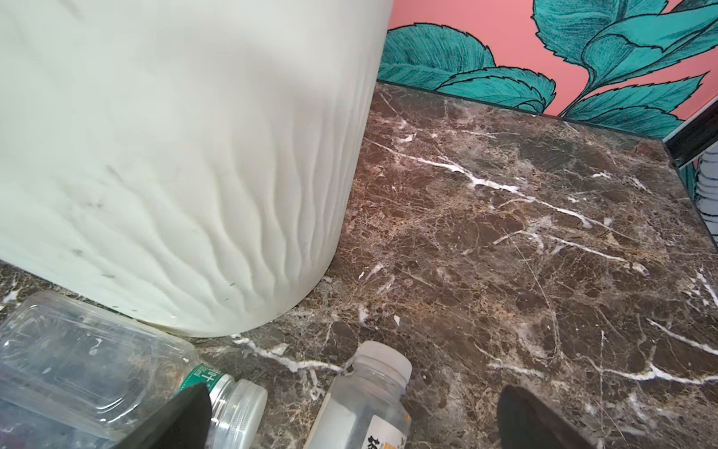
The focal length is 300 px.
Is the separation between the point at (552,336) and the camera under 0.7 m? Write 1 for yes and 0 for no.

1

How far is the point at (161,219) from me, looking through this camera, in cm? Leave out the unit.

9.7

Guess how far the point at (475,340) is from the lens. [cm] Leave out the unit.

26.3

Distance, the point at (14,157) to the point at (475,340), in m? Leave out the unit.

0.289

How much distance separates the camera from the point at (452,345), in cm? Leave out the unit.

25.8

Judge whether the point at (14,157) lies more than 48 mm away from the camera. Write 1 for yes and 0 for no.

1

